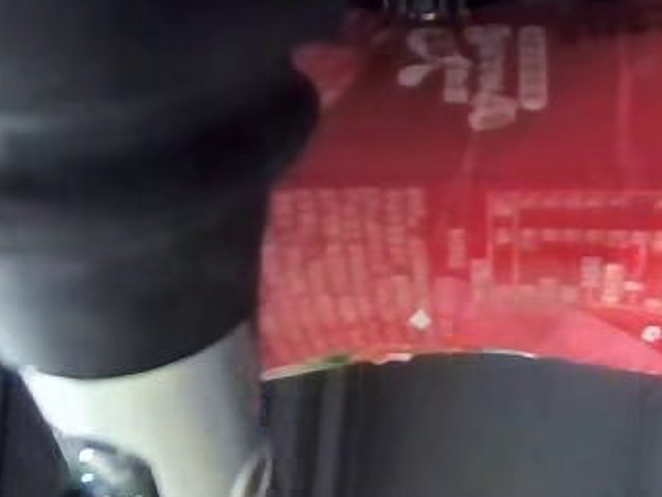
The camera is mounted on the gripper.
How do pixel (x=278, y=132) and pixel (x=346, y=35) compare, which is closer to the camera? pixel (x=278, y=132)
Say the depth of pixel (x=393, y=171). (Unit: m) 0.081 m
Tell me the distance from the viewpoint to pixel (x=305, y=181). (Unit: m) 0.082 m
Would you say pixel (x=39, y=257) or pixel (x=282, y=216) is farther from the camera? pixel (x=282, y=216)
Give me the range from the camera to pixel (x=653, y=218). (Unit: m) 0.075 m
